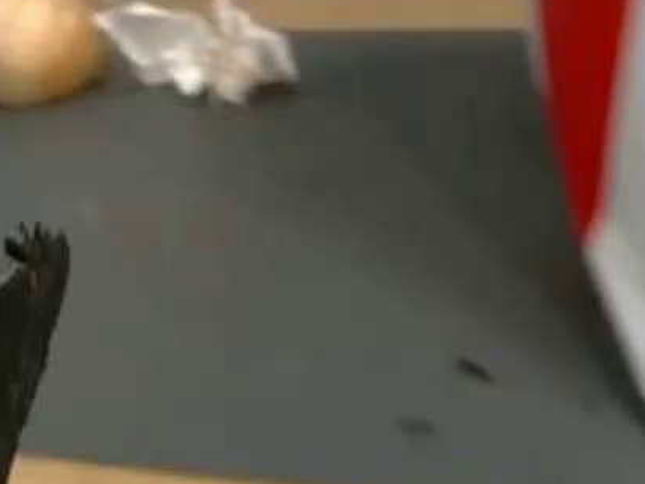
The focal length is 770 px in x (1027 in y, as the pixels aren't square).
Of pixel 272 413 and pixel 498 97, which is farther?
pixel 498 97

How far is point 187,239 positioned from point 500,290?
11.6 centimetres

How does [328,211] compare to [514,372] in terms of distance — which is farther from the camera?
[328,211]

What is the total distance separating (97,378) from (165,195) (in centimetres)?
10.8

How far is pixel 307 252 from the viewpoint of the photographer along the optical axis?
278 mm

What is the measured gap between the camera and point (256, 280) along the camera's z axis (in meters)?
0.265

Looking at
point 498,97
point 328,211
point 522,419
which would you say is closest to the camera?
point 522,419

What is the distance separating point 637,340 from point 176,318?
0.450 ft

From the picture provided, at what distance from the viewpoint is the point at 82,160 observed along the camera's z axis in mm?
359

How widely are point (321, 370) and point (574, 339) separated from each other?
0.251ft

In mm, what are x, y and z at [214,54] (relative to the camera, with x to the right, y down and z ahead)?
(-61, -78, 430)

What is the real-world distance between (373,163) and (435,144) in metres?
0.033

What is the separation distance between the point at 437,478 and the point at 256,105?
0.258 meters

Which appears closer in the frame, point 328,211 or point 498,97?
point 328,211

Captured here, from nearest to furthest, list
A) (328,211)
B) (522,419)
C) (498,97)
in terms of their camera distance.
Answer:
(522,419), (328,211), (498,97)

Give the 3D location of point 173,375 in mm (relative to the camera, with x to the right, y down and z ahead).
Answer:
(-44, 29, 224)

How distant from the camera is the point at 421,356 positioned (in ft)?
0.743

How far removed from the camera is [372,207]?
0.307 metres

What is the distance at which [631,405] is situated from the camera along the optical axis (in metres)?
0.206

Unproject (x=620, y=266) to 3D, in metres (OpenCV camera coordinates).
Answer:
(0.080, 0.005, 0.206)

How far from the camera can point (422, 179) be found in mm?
325

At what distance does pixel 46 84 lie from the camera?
1.424 ft

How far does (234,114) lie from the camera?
40.4 centimetres
